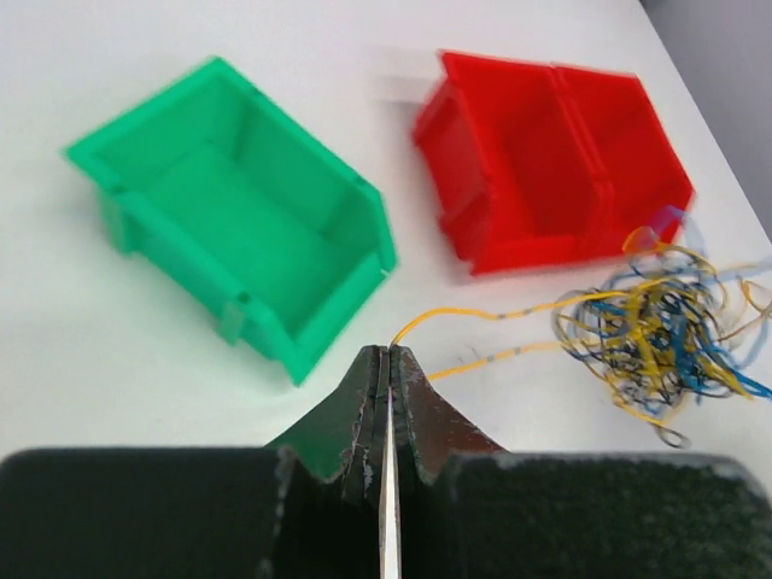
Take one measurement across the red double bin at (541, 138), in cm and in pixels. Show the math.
True span: about 18.0 cm
Opposite edges: (542, 65), (563, 263)
Span in the image = sqrt((563 - 542)^2 + (263 - 65)^2) = 199 px
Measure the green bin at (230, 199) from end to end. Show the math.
True span: about 18.1 cm
Opposite edges: (124, 115), (355, 311)
Span in the image = sqrt((355 - 124)^2 + (311 - 115)^2) = 303 px
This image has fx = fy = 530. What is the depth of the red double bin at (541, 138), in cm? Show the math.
Distance = focal length * true span / span in the image = 530 * 18.0 / 199 = 47.9 cm
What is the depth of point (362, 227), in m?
0.37
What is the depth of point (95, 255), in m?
0.34
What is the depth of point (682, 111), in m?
0.69
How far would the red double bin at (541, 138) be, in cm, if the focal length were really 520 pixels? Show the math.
Distance = focal length * true span / span in the image = 520 * 18.0 / 199 = 47.0 cm
